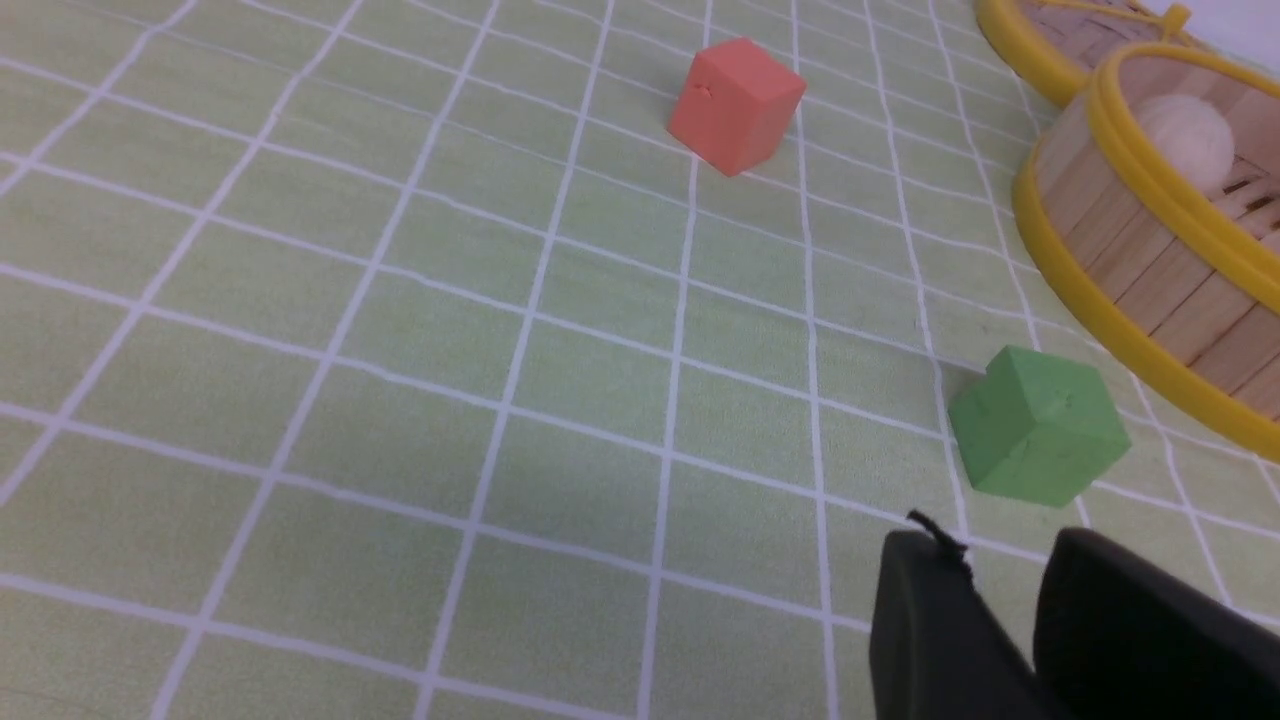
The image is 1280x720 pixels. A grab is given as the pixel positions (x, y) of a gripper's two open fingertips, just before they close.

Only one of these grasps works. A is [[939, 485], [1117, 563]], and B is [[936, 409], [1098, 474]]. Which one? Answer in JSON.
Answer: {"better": "B", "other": "slips"}

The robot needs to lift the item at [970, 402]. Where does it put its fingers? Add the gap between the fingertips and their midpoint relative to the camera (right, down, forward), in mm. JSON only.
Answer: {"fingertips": [[970, 371], [1053, 518]], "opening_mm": 59, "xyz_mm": [120, 23, 299]}

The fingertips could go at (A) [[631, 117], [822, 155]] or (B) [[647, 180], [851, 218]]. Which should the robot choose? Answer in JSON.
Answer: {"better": "A", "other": "misses"}

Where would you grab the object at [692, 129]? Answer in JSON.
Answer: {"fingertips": [[678, 88], [778, 168]]}

